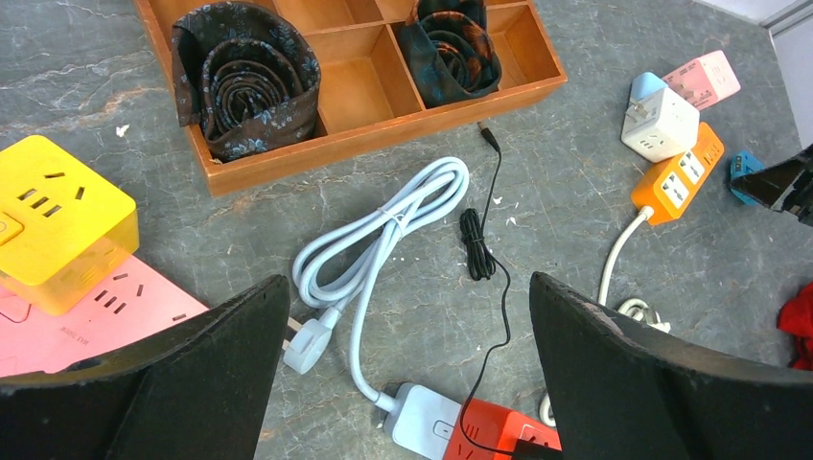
**Question:** From the viewpoint of someone looking back toward the camera, is the pink triangular socket block at x=136, y=304 right of the orange socket strip at x=670, y=184?
**Answer:** yes

**Question:** Would an on-camera flash light the orange socket strip at x=670, y=184 more strongly than the pink triangular socket block at x=136, y=304?
**Answer:** no

**Question:** To shift a digital zoom from framing the yellow cube at x=69, y=218 to framing the orange socket strip at x=670, y=184, which horizontal direction must the view pan in the image, left or right?
**Answer:** right

**Question:** In a nearest-first ordering of the yellow cube at x=69, y=218 and the orange socket strip at x=670, y=184 by distance from the camera, would placing the orange socket strip at x=670, y=184 second be correct or wrong?
**Answer:** correct

